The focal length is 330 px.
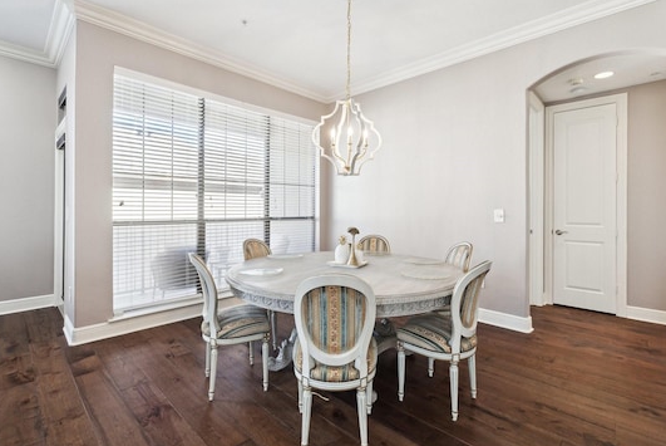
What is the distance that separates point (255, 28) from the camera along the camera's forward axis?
3.25 meters

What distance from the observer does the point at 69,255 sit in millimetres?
3128

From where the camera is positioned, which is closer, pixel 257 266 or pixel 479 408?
pixel 479 408

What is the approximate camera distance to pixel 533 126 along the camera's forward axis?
4.17m

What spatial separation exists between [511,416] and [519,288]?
1665mm

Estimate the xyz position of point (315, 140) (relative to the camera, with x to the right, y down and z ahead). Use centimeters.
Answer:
(-15, -72, 286)

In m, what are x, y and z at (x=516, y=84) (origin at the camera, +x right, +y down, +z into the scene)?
(1.84, -1.39, 3.30)

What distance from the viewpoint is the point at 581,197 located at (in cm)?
411

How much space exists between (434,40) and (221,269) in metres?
3.50

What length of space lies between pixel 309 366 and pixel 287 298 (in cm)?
36

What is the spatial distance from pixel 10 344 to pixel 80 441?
6.30ft

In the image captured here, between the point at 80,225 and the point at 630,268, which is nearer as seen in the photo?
the point at 80,225

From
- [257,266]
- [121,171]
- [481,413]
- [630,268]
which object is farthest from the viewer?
[630,268]

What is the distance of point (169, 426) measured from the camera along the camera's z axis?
1855 mm

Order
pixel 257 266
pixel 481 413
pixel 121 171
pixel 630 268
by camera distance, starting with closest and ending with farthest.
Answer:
pixel 481 413 → pixel 257 266 → pixel 121 171 → pixel 630 268

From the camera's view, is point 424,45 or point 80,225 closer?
point 80,225

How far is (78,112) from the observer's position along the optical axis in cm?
293

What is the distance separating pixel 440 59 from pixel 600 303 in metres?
3.48

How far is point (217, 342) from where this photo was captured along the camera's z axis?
2151 millimetres

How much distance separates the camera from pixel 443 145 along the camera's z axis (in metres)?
3.85

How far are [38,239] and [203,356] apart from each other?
9.21 ft

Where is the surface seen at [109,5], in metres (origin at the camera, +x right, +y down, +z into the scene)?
(-1.95, -1.90, 2.89)

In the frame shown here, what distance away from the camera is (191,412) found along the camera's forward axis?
198 cm
